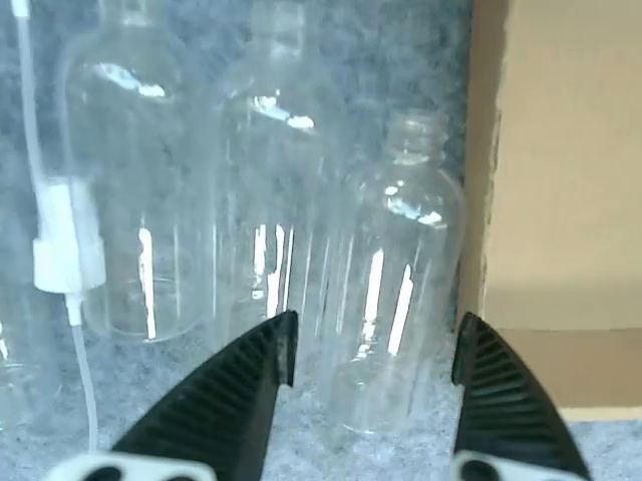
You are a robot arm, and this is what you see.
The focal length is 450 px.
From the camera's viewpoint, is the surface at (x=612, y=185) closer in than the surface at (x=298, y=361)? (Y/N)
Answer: Y
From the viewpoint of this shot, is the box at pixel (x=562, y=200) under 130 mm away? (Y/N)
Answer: N
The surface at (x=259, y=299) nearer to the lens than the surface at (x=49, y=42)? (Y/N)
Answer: N
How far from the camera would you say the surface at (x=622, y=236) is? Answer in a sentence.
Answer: The camera is 167 mm from the surface at (x=622, y=236).
